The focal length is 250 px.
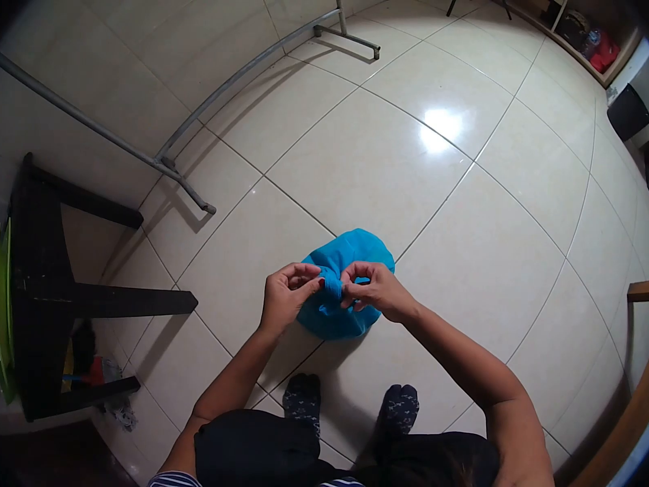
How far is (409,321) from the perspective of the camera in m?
0.314

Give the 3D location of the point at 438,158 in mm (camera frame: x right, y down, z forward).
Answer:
(292, -218, 566)

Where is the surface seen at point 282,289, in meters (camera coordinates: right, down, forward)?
(-0.059, 0.065, 0.343)

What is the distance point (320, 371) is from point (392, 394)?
0.174m

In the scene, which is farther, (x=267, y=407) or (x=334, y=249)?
(x=267, y=407)

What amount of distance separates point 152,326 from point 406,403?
33.16 inches

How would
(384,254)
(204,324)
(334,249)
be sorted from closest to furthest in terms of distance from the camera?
1. (334,249)
2. (384,254)
3. (204,324)

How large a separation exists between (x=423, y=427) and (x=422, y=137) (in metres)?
0.734

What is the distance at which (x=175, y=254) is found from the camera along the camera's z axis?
0.782 m

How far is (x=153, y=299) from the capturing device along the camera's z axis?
800mm

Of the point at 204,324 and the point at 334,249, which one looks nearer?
the point at 334,249

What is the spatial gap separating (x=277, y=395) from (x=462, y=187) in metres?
0.691

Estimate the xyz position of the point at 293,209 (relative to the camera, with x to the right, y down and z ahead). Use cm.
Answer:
(-7.7, -8.4, 60.6)

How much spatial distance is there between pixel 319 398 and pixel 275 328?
298mm

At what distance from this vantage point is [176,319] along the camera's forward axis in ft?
1.954

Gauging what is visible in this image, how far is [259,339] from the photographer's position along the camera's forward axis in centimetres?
31.9

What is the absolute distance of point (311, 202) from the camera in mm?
600

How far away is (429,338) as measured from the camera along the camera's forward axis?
30.1cm

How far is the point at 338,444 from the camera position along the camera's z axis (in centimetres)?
47.7

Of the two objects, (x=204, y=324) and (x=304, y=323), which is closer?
(x=304, y=323)

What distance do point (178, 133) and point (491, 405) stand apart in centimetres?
81.5

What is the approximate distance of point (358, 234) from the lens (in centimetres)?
46.5

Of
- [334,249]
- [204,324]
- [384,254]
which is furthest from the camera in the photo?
[204,324]
